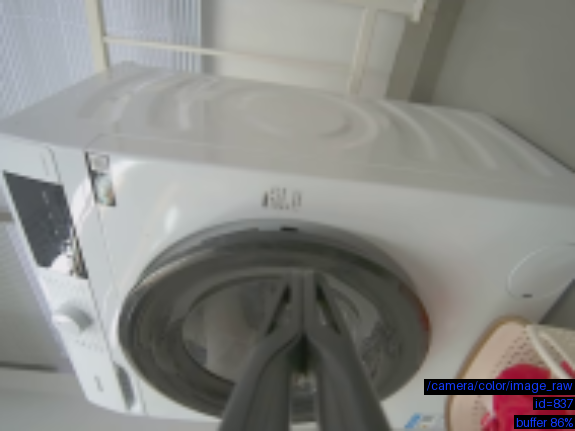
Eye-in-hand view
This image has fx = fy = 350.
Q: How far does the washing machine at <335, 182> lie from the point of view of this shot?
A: It's 0.402 meters away.
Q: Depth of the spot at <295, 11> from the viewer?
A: Roughly 1.038 meters from the viewpoint.
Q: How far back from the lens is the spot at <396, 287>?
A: Estimated at 0.424 meters.
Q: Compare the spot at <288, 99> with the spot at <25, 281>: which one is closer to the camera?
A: The nearer one is the spot at <288, 99>.
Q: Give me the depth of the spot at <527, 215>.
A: 0.415 meters.
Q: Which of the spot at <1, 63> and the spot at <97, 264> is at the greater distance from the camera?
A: The more distant is the spot at <1, 63>.
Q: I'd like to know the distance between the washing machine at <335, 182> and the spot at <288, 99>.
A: 0.285 meters or so.
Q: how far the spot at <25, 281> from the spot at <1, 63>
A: roughly 0.898 meters
